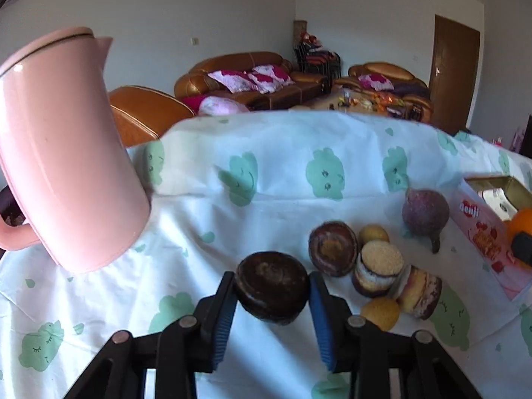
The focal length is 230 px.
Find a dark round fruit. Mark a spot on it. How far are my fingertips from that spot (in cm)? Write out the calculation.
Where the fingertips would meet: at (271, 280), depth ≈ 13.1 cm
Dark round fruit: at (272, 285), depth ≈ 10.3 cm
Ahead = object depth - fingertip depth = 10.3 - 13.1 = -2.8 cm
Right of the fingertips ≈ 0.0 cm
Down from the fingertips ≈ -0.5 cm
Distance = sqrt(ahead^2 + right^2 + down^2) = sqrt((-2.8)^2 + 0.0^2 + (-0.5)^2) = 2.8 cm
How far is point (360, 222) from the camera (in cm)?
21.1
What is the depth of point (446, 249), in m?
0.18
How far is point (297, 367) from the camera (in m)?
0.12
